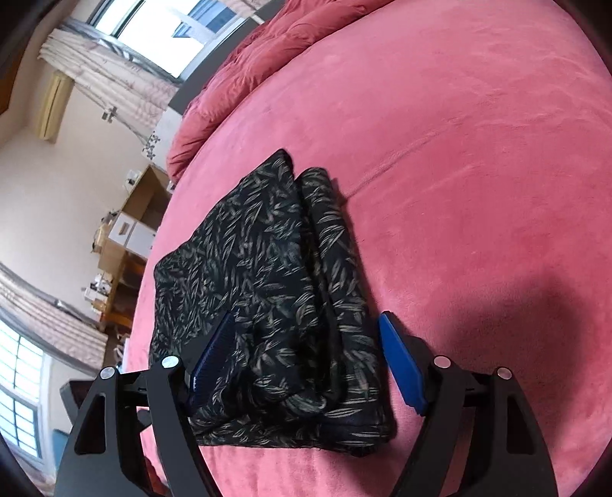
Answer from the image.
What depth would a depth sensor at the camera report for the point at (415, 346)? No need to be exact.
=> Roughly 8cm.
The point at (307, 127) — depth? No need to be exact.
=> Roughly 25cm from the viewpoint.
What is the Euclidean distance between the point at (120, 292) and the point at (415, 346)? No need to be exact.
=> Approximately 196cm.
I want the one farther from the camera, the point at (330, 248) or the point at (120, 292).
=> It would be the point at (120, 292).
